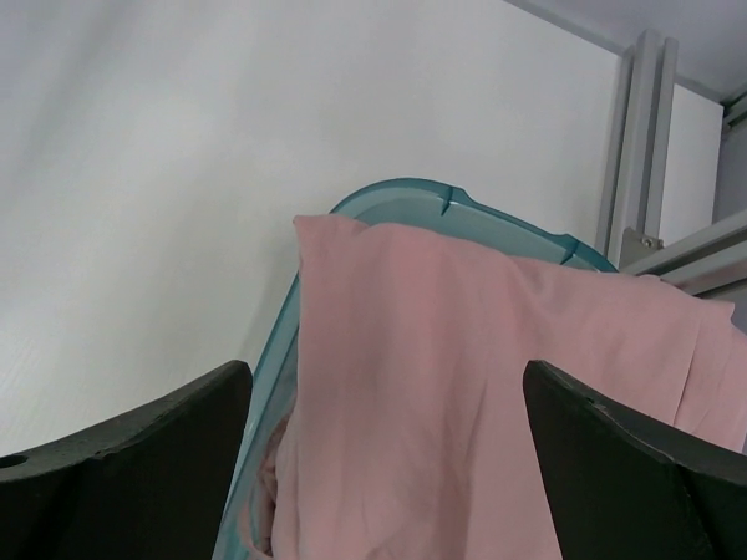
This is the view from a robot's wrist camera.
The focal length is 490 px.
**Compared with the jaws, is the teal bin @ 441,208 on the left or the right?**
Right

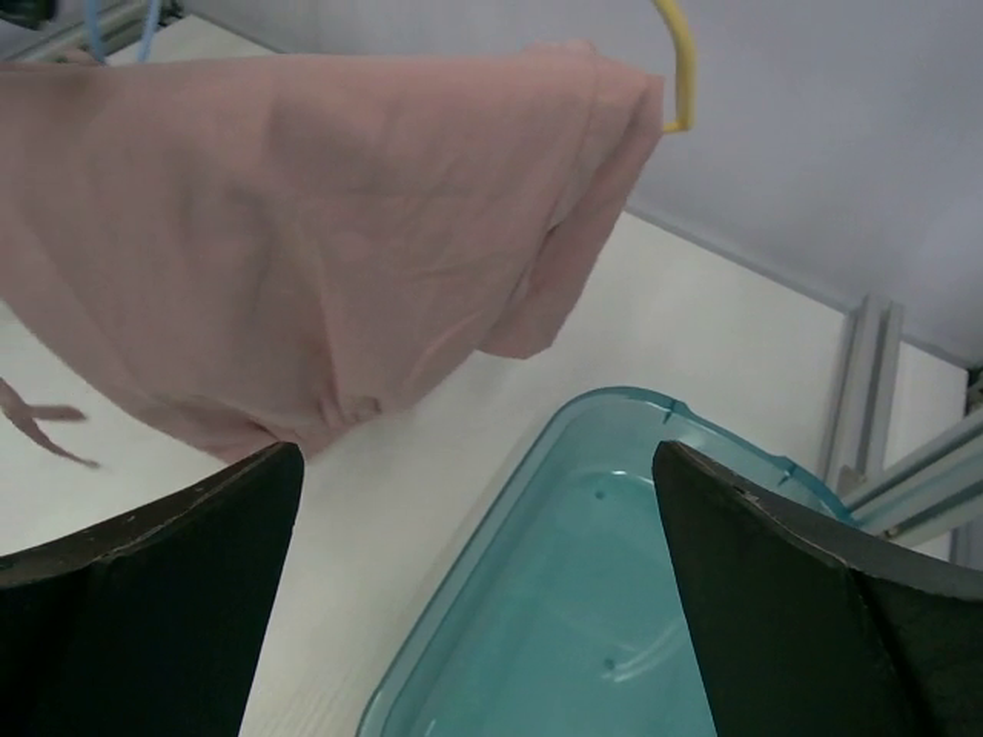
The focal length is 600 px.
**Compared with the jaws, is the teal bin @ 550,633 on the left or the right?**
Right

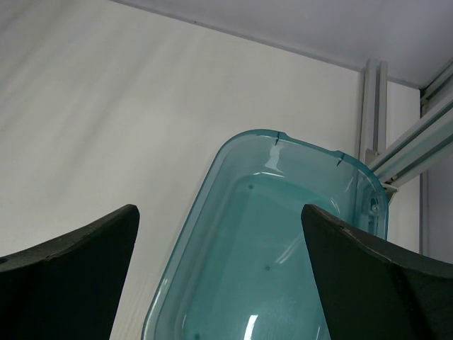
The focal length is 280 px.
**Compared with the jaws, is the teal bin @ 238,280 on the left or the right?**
Right

